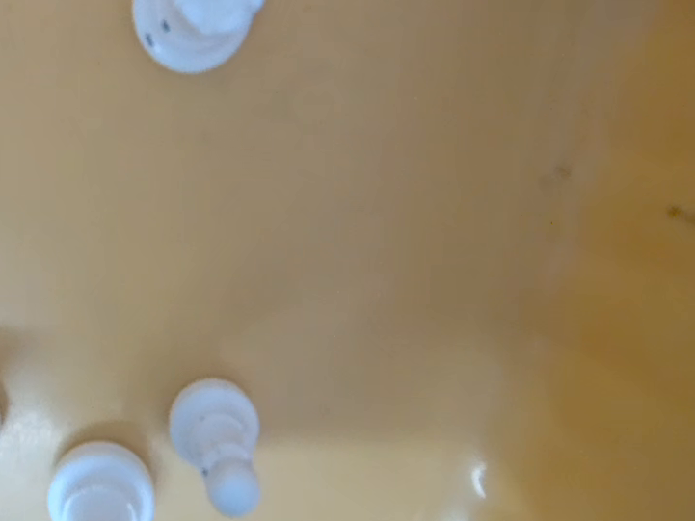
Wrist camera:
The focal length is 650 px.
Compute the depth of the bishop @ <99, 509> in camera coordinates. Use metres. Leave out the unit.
0.10

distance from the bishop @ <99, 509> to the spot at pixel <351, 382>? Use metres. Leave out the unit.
0.05

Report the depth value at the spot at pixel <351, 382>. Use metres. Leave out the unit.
0.13

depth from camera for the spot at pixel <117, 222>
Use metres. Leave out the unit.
0.10

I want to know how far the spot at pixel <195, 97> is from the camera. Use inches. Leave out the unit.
4

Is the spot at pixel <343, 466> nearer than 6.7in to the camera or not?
Yes

